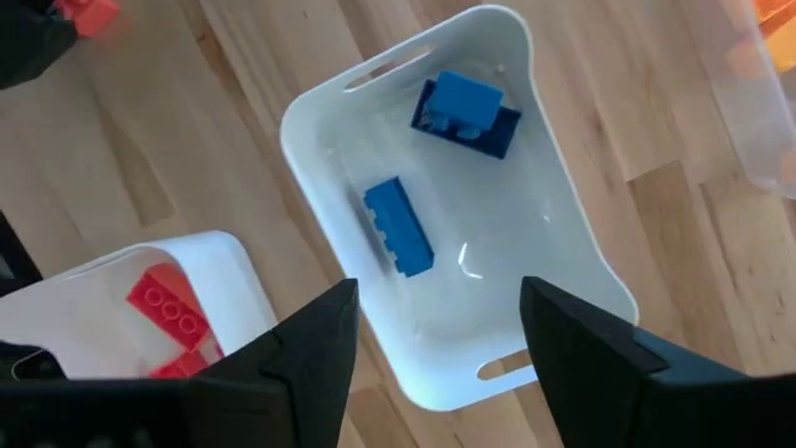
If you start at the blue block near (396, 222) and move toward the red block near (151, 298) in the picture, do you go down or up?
down
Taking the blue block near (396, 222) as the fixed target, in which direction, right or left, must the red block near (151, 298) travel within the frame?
right
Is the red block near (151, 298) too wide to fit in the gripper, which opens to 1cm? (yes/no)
Yes.
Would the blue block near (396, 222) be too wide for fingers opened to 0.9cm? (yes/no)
Yes.
